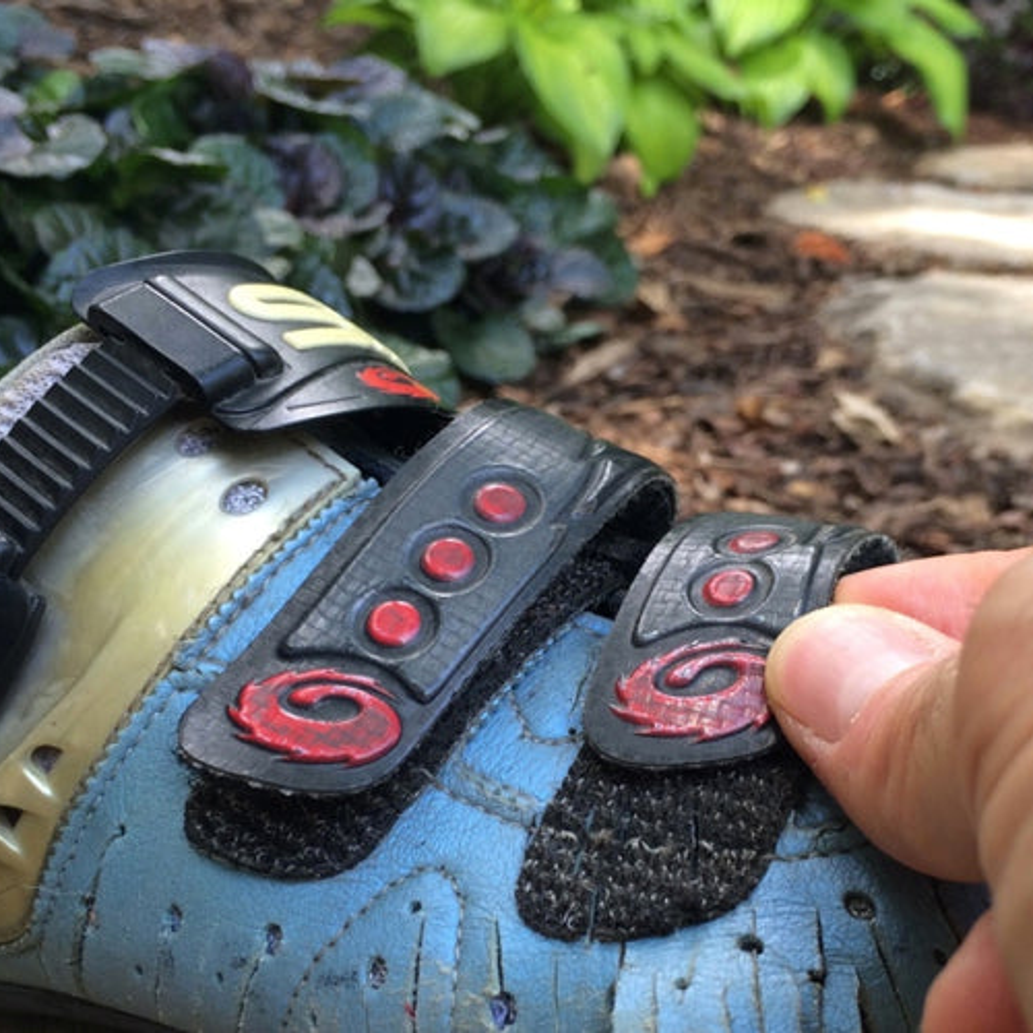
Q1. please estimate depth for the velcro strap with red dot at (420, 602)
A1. About 0.392 metres.

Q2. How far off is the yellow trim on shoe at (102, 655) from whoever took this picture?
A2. About 0.397 metres.

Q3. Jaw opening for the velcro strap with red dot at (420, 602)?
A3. About 0.029 metres.

